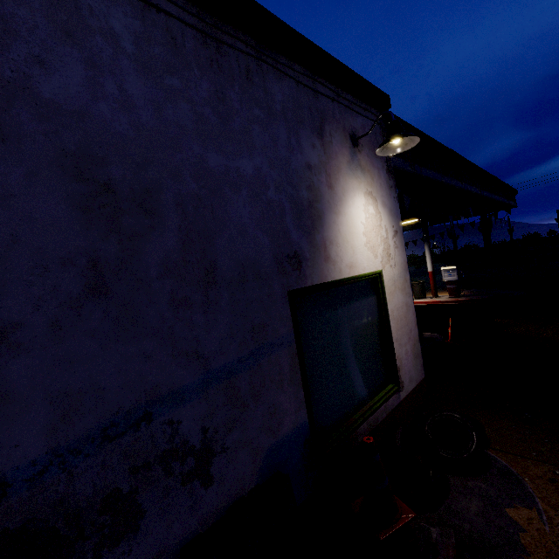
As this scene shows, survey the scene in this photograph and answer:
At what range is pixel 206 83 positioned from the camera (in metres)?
2.10

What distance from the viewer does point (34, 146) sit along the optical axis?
1.38m

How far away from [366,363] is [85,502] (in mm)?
2775

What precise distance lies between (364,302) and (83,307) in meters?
2.85

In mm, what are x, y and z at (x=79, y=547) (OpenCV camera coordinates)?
(-971, 1296, 1354)

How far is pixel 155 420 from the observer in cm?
164

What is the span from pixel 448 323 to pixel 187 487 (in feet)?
34.4

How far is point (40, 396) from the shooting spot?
4.30 feet

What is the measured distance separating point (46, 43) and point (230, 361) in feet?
6.85

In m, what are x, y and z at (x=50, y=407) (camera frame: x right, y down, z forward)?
(-1.09, 0.61, 1.33)

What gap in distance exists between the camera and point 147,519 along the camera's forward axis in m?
1.56

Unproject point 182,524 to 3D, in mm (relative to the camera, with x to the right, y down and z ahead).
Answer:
(-583, 1480, 1688)

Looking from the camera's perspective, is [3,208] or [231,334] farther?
[231,334]

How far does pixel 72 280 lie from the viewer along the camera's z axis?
1.44 m

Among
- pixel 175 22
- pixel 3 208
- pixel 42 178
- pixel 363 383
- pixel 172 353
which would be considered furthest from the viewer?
pixel 363 383

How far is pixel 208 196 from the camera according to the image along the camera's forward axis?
2.02 metres

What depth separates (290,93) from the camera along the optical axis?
2754 mm

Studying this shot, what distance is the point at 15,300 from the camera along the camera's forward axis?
128cm

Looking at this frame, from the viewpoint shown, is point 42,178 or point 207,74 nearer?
point 42,178

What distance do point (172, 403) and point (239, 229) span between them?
4.24ft

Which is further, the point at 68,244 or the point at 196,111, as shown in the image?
the point at 196,111

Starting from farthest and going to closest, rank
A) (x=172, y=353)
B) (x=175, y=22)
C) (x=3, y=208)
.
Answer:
(x=175, y=22) > (x=172, y=353) > (x=3, y=208)

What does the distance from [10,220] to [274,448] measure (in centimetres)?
221
